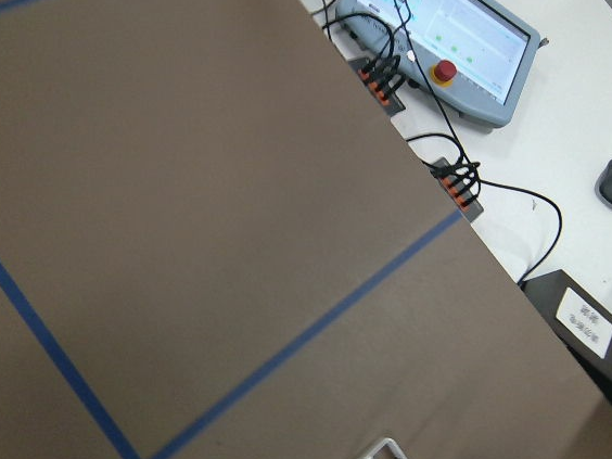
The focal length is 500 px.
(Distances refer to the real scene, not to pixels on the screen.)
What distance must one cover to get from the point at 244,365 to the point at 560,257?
0.51 metres

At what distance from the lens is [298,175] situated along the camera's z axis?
0.50 meters

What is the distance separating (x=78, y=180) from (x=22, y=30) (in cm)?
15.3

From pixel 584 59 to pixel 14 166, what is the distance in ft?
2.96

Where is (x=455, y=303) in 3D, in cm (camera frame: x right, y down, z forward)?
(15.3, 7.6, 51.2)

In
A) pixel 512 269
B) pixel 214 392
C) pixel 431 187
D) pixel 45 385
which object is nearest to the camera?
pixel 45 385

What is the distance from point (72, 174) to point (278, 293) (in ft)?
0.67

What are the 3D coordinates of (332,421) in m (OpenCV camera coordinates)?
(0.023, 0.167, 0.434)

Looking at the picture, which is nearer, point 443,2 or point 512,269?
point 512,269

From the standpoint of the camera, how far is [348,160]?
52.7cm

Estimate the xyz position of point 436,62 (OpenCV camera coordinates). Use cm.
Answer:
(18.5, -23.7, 71.2)

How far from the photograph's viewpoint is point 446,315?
1.656 ft

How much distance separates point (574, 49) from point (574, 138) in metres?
0.19

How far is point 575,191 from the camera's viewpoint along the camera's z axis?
2.515 feet

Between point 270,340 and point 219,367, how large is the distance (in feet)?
0.16

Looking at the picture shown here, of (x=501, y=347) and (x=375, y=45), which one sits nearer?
(x=501, y=347)

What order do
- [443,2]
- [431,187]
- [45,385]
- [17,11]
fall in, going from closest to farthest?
[45,385]
[17,11]
[431,187]
[443,2]

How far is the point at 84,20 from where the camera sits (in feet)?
1.58

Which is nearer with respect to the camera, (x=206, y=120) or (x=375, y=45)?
(x=206, y=120)

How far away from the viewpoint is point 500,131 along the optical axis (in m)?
0.76

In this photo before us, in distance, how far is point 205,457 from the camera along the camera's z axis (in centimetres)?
39.3

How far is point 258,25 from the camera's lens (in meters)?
0.55

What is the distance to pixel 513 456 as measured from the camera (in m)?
0.48
